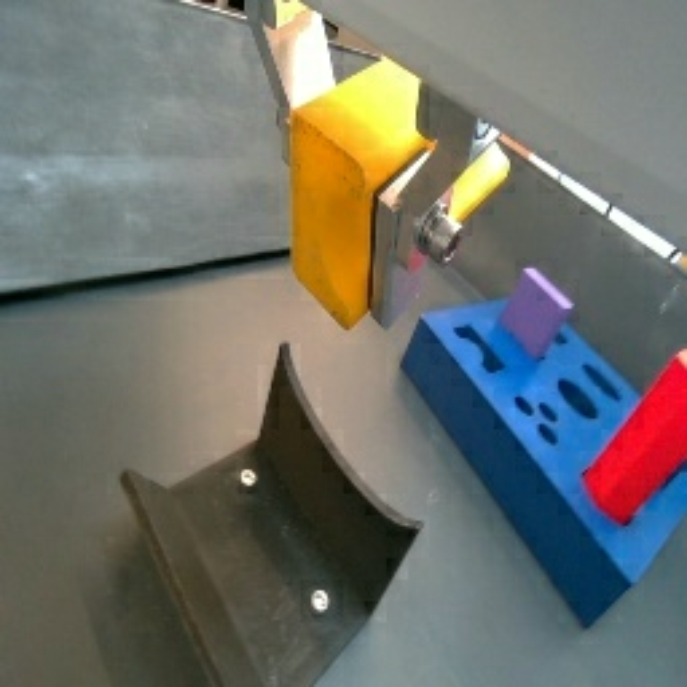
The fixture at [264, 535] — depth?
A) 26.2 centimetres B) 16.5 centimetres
A

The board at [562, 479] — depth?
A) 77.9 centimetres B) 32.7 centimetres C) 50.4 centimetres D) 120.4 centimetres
B

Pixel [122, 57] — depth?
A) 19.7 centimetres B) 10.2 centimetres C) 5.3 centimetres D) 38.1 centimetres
D

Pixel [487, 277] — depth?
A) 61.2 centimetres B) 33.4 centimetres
A

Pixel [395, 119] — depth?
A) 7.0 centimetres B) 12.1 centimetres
B

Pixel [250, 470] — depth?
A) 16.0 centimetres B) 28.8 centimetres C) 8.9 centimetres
B

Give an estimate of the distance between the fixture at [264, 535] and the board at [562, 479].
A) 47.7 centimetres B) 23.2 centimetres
B

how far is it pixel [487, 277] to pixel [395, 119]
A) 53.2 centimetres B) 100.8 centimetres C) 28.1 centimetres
A

